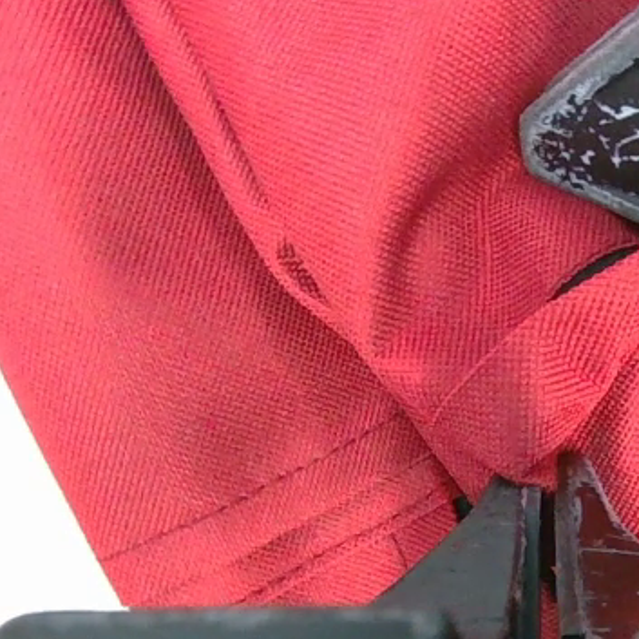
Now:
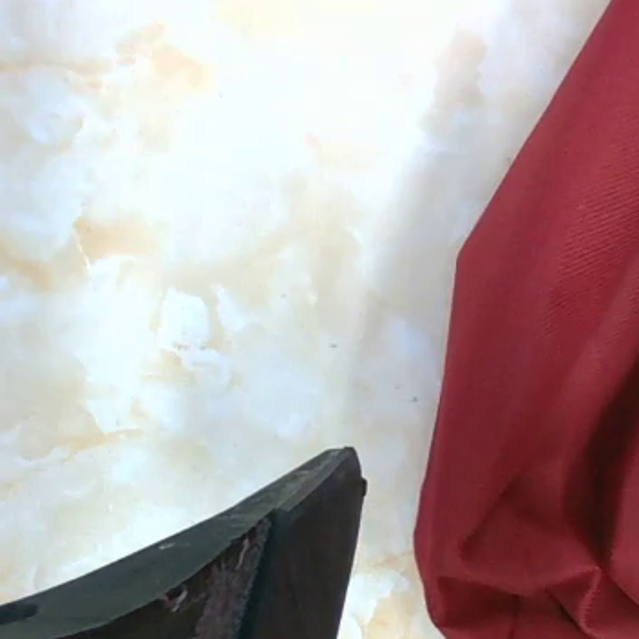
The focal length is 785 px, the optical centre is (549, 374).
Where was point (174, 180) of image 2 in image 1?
out of view
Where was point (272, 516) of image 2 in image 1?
on the gripper
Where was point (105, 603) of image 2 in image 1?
on the gripper
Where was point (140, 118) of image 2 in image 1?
out of view
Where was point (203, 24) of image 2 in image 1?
out of view
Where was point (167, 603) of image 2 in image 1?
on the gripper
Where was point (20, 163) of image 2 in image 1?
out of view
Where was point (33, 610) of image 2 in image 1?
on the gripper
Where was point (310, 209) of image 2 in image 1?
out of view
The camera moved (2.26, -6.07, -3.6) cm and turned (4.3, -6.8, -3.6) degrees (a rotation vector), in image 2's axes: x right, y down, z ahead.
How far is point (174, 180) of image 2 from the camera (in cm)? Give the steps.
Same point in image 1: out of view, so can't triangulate
Depth by eye ≈ 22.7 cm
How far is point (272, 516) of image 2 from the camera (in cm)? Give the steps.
Same point in image 1: it moves with the camera, so can't triangulate
Depth by eye ≈ 10.6 cm
